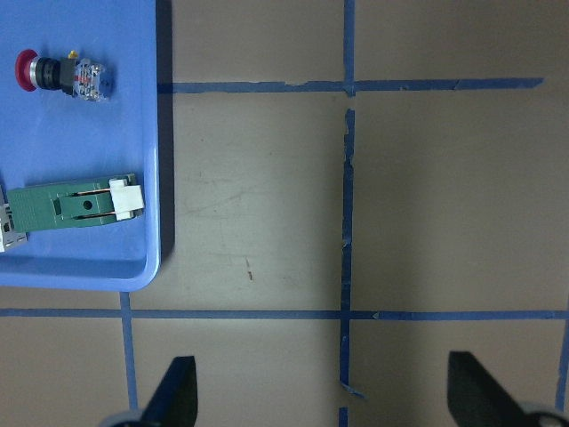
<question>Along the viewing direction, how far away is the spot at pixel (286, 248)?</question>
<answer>42.9 cm</answer>
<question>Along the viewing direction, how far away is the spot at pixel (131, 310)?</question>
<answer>44.7 cm</answer>
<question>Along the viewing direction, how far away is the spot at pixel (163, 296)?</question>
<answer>44.2 cm</answer>
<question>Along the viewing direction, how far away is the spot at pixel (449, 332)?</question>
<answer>44.3 cm</answer>
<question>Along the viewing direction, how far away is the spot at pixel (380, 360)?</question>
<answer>45.1 cm</answer>
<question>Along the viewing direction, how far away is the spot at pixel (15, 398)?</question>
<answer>47.1 cm</answer>
